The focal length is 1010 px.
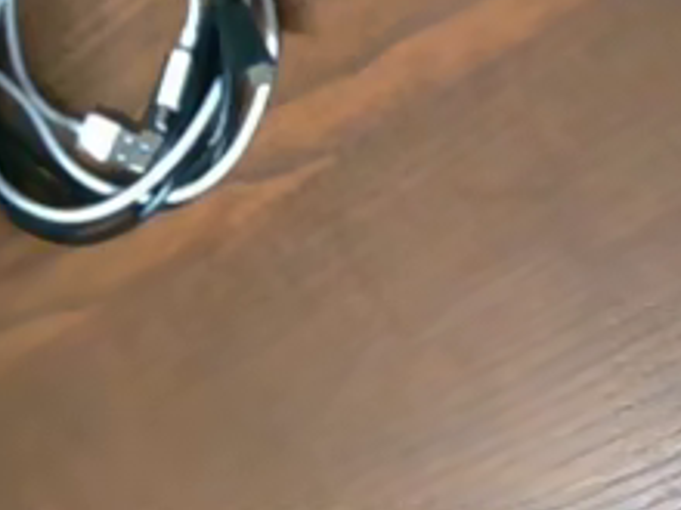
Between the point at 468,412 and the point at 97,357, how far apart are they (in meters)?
0.134

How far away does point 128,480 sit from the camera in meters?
0.346

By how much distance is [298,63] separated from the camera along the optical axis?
0.313 metres

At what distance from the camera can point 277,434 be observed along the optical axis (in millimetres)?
320

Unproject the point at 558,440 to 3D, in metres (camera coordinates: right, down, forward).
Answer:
(0.062, 0.053, 0.281)

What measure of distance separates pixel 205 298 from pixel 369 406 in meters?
0.066

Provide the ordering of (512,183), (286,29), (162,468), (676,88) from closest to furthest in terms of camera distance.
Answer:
(676,88), (512,183), (286,29), (162,468)

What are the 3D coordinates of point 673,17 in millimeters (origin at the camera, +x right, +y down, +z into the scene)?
(89, -64, 264)

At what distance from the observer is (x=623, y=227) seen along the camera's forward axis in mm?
271

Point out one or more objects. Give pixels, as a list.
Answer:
- cables [103,4]

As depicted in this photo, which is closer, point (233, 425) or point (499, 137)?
point (499, 137)

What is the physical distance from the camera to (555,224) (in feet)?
0.917

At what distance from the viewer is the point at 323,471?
314 mm

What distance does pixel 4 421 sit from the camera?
0.370 m

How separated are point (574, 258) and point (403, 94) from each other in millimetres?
70

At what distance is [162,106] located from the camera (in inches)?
12.98

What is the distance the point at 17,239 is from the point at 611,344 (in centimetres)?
21.2

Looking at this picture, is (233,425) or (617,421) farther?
(233,425)
